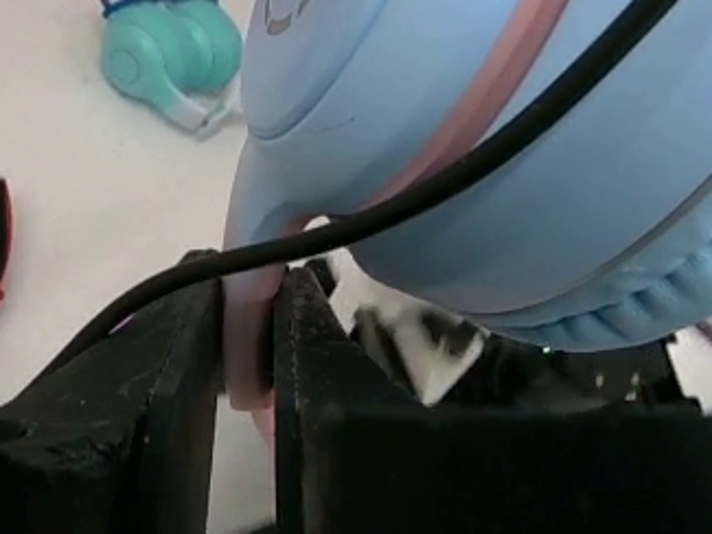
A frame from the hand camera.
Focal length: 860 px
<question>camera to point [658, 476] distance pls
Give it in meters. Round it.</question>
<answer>~0.03 m.</answer>
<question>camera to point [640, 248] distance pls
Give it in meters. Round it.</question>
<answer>~0.09 m.</answer>
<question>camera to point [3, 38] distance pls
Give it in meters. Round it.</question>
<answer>~0.72 m.</answer>
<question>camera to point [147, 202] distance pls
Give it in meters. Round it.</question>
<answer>~0.73 m.</answer>
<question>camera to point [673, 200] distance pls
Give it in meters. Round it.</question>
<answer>~0.09 m.</answer>
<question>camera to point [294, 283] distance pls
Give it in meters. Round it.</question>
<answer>~0.13 m.</answer>
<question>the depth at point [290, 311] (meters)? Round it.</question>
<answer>~0.12 m.</answer>
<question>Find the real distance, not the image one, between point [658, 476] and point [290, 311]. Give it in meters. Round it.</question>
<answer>~0.09 m.</answer>
